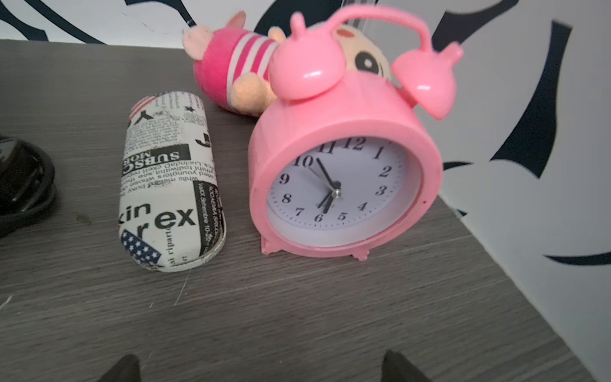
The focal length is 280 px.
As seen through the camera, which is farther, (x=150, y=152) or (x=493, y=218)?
(x=493, y=218)

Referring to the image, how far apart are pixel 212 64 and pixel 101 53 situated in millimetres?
180

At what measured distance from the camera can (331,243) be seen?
7.28 inches

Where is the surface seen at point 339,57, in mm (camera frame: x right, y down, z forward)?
(15, -58, 138)

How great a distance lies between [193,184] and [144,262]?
0.160ft

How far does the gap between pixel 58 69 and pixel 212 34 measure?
178 millimetres

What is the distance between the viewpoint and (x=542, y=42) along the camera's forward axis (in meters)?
0.298

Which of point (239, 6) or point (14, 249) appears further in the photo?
point (239, 6)

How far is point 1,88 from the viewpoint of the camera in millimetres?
224

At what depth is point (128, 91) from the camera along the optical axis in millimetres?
269

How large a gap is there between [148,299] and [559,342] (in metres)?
0.266

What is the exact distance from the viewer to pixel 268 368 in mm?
139

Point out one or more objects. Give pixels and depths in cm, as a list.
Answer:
- plush toy [231, 66]: 23.4 cm
- pink alarm clock [340, 179]: 16.0 cm
- newsprint case [169, 183]: 15.5 cm

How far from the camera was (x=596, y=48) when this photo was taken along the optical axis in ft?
0.883

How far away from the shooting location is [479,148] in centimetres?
34.9

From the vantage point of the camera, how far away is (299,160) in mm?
148

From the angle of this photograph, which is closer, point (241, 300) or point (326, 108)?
point (326, 108)

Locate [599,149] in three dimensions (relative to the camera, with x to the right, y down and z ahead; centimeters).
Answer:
(23.7, -3.0, 26.8)
